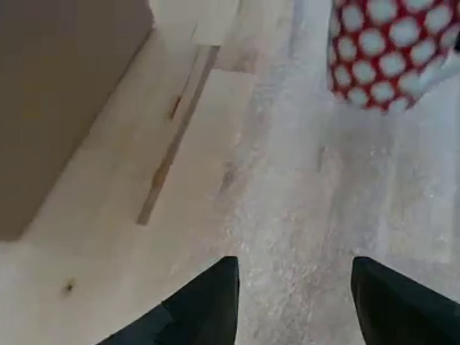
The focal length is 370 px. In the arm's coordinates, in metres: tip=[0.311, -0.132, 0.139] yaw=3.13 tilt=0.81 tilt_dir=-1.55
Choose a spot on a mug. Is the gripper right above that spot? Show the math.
Mug: at (394, 35)
Spot straight below the gripper: (290, 337)
Error right in the image ~ 0.059 m
Error up in the image ~ 0.144 m
Image right, in the arm's axes = (cos(yaw), sin(yaw)) = (cos(3.13), sin(3.13)) = (-1.000, 0.012)
Image up, in the arm's axes = (-sin(yaw), cos(yaw)) = (-0.012, -1.000)
Move = error right * image right + error up * image up = 0.059 * (-1.000, 0.012) + 0.144 * (-0.012, -1.000) = (-0.061, -0.143) m
Goal = tip + move = (0.311, -0.132) + (-0.061, -0.143) = (0.250, -0.275) m
Distance to move = sqrt((-0.061)**2 + (-0.143)**2) = 0.155 m
Lined up (within 0.02 m)? 0.155 >= 0.02, so no
